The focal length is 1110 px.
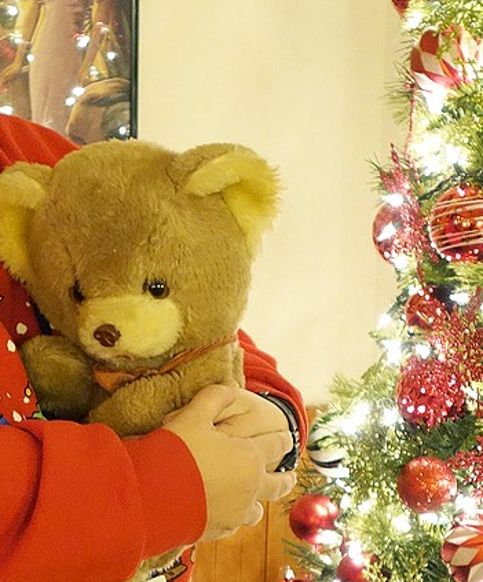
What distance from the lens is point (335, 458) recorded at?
1.70m

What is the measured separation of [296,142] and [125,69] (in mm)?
469

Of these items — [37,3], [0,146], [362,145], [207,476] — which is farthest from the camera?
[362,145]

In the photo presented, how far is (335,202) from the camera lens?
102 inches

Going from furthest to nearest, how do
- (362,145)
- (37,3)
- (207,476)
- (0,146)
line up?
(362,145), (37,3), (0,146), (207,476)

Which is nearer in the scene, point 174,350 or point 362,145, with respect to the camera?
point 174,350

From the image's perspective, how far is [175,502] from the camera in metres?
0.97

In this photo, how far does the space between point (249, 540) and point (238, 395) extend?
4.34 feet

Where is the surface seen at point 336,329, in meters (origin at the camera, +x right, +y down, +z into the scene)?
(0.22, 0.09, 2.63)

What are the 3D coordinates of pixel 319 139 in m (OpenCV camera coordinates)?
(0.18, -0.35, 2.55)

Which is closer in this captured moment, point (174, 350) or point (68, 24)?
point (174, 350)

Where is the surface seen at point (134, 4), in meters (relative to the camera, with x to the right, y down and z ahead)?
(-0.22, -0.58, 2.22)

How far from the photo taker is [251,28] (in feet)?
7.93

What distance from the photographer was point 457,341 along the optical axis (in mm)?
1489

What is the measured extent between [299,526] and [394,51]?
1.27 metres

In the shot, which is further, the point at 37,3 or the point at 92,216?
the point at 37,3

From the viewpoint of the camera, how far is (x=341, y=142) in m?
2.58

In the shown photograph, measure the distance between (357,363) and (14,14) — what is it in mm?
1149

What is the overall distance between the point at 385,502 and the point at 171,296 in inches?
25.5

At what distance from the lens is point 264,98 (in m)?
2.46

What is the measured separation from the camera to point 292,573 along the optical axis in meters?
1.92

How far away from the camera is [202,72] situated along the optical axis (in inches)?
93.7

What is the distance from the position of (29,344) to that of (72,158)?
0.65 feet
